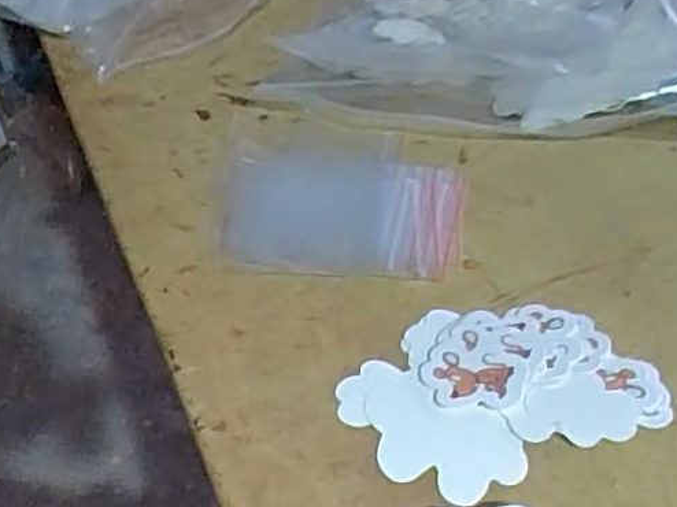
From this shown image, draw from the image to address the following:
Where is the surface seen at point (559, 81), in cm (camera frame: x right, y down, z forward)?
(12.8, -9.9, 46.9)

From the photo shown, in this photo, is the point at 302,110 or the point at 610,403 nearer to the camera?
the point at 610,403

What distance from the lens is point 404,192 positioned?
409 millimetres

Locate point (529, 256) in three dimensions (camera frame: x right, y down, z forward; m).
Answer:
(0.091, 0.002, 0.378)

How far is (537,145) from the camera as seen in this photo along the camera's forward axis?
0.45 meters

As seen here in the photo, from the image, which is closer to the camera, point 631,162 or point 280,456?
point 280,456

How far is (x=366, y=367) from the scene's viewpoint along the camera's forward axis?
0.33m

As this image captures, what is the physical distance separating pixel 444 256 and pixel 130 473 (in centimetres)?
96.8

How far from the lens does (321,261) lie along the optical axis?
1.224 ft

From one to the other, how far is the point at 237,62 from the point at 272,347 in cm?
25.6

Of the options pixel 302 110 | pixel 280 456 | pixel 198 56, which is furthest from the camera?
pixel 198 56

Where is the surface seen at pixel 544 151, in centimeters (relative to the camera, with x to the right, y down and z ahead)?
(11.4, -5.6, 44.4)

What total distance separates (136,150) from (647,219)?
281 mm

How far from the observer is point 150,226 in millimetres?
408

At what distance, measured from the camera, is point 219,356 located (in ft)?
1.10

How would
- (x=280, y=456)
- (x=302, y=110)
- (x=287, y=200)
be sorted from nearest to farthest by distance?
(x=280, y=456)
(x=287, y=200)
(x=302, y=110)

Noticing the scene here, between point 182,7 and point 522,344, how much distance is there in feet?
1.31

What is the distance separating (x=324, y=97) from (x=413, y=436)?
0.25 m

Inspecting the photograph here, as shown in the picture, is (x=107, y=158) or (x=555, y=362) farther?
(x=107, y=158)

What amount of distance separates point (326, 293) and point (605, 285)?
0.13m

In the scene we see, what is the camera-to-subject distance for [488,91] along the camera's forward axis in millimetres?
484

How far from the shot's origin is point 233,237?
0.40 metres

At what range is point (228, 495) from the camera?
28.2 centimetres
